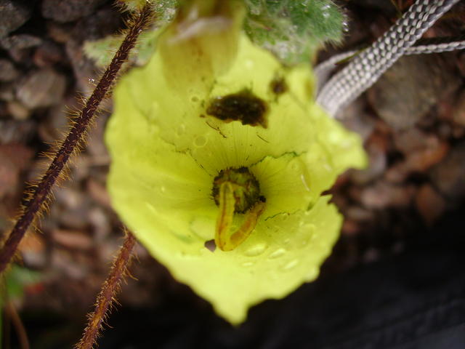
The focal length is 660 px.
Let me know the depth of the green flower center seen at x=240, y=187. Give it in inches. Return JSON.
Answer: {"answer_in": 3.8}
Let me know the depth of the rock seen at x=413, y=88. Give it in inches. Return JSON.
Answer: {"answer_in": 4.7}
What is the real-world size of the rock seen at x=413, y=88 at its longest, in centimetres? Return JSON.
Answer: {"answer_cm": 1.7}
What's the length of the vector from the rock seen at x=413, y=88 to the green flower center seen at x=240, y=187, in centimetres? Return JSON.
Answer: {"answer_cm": 4.4}
